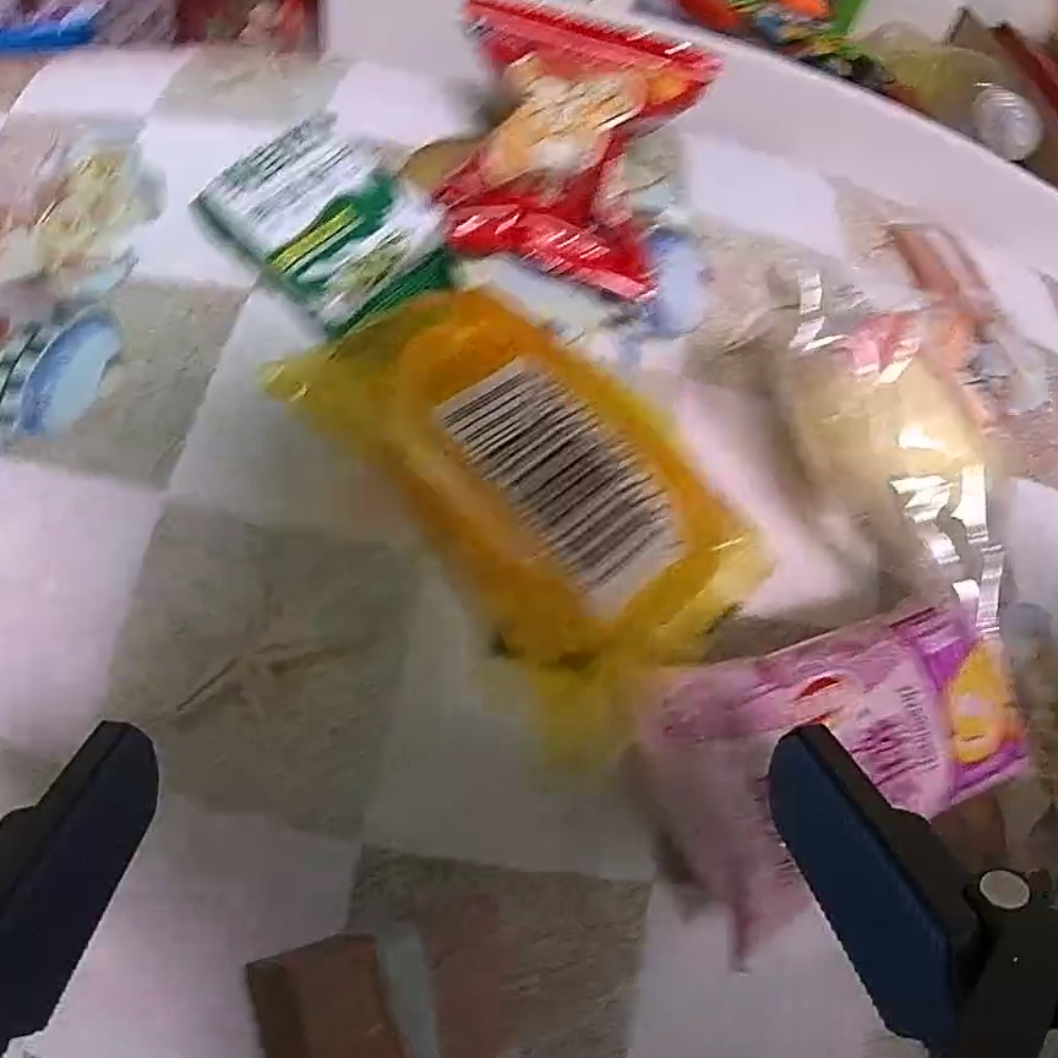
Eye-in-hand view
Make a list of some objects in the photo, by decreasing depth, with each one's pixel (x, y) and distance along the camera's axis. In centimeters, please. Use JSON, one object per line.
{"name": "green white packet", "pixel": [314, 210], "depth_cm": 18.1}
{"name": "pink snack package", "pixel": [920, 699], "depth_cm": 13.2}
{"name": "yellow snack package", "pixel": [595, 554], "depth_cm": 12.4}

